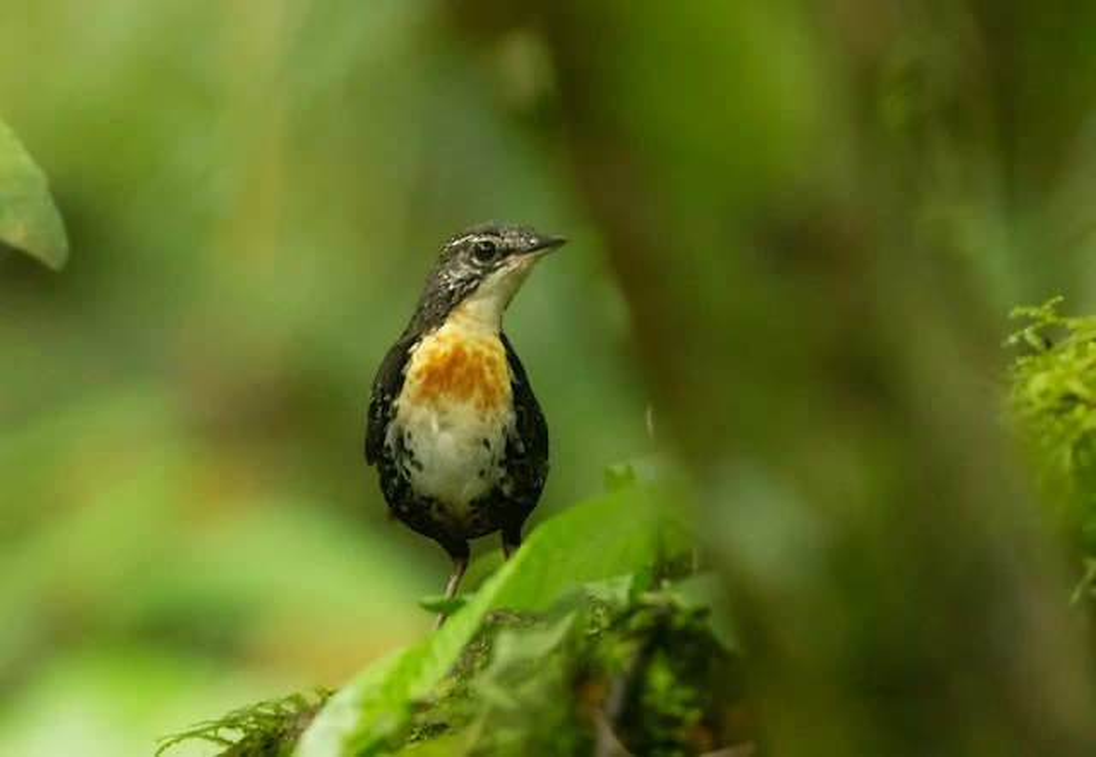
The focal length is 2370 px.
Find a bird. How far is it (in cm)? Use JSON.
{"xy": [461, 401], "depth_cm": 79.3}
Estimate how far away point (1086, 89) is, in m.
0.852
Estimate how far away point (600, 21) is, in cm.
44.1
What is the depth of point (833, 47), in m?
0.449
